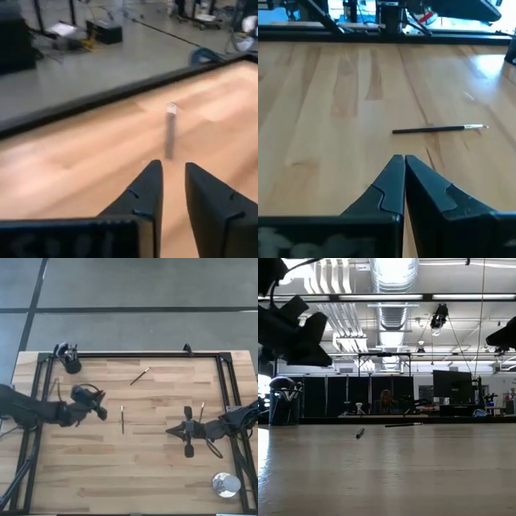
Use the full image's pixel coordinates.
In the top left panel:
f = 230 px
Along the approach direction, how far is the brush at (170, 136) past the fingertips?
21.9 centimeters ahead.
